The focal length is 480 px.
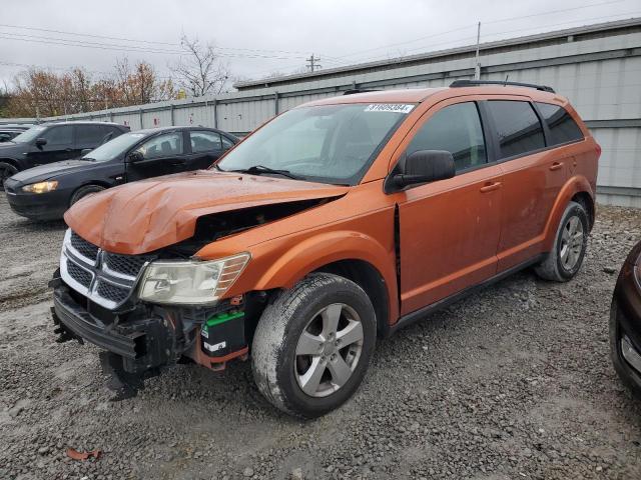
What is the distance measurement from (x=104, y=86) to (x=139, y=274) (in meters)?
53.8

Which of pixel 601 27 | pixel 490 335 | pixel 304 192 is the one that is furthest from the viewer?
pixel 601 27

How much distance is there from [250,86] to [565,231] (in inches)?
984

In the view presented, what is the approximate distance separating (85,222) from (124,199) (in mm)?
294

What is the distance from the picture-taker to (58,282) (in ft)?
9.48

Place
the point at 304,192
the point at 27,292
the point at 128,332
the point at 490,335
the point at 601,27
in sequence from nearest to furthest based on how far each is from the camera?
the point at 128,332 → the point at 304,192 → the point at 490,335 → the point at 27,292 → the point at 601,27

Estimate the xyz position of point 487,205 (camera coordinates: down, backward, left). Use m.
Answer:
(-0.25, -3.42, -1.19)

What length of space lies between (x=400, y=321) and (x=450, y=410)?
60 centimetres

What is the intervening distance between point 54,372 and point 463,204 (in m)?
2.96

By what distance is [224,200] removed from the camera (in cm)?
237

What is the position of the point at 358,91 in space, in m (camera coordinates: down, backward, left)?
(-1.28, -4.10, -0.32)

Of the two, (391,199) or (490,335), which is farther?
(490,335)

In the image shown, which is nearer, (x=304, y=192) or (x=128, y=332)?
(x=128, y=332)

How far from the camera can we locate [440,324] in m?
3.80

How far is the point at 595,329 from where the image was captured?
365cm

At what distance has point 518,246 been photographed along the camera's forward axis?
3885 millimetres

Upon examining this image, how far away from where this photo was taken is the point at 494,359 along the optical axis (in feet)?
10.7

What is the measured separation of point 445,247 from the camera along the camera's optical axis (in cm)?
316

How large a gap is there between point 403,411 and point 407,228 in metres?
1.06

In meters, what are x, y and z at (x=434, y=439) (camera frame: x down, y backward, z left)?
(1.03, -2.47, -0.59)

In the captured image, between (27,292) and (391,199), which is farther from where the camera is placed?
(27,292)

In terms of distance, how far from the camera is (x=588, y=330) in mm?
3639

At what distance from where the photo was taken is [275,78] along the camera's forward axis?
25.1 metres
